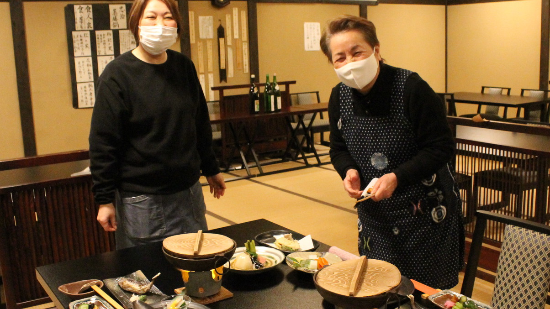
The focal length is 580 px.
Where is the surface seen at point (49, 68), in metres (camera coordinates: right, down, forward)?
(-2.27, -0.86, 5.86)

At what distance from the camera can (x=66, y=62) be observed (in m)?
5.94

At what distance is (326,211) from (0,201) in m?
2.64

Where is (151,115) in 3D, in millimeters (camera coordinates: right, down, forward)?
(-404, -129, 1906)

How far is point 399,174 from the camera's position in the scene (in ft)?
5.38

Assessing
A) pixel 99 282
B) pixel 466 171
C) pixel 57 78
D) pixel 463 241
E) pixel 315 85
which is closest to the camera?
pixel 99 282

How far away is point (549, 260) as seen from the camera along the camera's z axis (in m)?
1.55

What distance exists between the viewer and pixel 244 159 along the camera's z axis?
5938mm

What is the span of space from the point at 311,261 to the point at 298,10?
20.5 feet

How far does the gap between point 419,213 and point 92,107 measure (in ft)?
17.0

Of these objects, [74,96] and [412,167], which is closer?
[412,167]

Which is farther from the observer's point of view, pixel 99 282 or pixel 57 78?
pixel 57 78

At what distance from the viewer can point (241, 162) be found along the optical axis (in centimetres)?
653

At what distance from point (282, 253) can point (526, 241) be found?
2.25 feet

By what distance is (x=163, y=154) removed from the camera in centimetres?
192

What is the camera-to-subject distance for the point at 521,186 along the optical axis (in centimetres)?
287

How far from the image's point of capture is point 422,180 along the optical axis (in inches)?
67.2

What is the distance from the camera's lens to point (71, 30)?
19.3 feet

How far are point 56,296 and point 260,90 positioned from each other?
576 centimetres

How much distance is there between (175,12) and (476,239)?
47.9 inches

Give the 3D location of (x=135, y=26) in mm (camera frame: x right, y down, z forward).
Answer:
(-471, -435, 1969)

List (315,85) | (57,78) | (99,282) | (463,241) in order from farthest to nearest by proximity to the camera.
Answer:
(315,85), (57,78), (463,241), (99,282)
